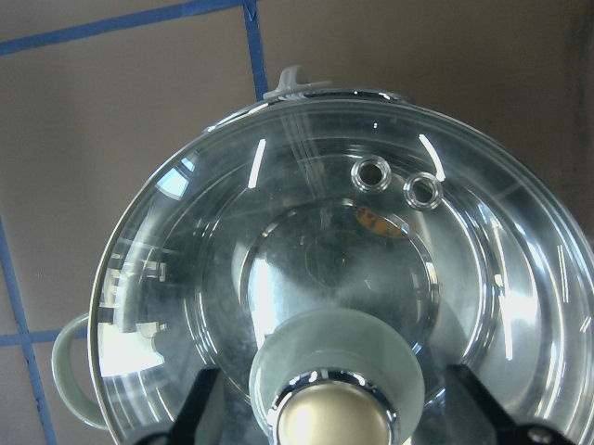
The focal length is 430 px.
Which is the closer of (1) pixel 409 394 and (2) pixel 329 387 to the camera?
(2) pixel 329 387

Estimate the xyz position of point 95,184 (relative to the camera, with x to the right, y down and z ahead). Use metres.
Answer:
(-0.166, -0.028, 0.343)

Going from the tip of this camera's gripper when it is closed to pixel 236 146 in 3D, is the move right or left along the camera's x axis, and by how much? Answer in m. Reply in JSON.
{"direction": "left", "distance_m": 0.042}

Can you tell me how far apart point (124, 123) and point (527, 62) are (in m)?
0.30

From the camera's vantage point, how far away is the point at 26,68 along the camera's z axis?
0.34 meters

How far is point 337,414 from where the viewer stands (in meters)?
0.14

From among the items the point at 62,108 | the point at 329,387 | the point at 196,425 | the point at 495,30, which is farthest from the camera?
the point at 62,108

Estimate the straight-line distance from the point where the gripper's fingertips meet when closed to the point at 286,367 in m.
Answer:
0.02

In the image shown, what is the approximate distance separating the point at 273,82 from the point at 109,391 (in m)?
0.23

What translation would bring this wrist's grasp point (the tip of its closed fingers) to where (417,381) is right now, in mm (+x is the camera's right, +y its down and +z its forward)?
(33, 3, 6)

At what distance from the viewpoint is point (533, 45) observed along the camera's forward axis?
0.29 m

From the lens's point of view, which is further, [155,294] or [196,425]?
[155,294]

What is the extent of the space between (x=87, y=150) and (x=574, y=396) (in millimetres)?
355

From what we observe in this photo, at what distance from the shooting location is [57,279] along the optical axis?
14.18 inches

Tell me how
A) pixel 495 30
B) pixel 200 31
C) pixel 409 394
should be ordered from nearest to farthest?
pixel 409 394, pixel 495 30, pixel 200 31

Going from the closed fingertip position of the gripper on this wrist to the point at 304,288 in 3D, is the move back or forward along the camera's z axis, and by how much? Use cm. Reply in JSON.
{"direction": "forward", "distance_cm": 10.4}

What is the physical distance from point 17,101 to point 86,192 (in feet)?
0.30

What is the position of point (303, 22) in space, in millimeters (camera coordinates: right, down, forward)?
(1, -142, 308)

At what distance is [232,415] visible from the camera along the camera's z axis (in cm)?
26.7

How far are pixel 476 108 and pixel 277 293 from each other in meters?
0.19

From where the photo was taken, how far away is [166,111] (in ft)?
1.08

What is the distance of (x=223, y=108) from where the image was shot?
1.061 ft

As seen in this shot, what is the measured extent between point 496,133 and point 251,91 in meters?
0.18

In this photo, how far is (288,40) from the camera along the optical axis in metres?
0.31

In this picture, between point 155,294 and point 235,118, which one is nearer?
point 235,118

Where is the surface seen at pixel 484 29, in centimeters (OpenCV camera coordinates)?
(12.6, -13.2, 29.6)

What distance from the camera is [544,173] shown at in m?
0.31
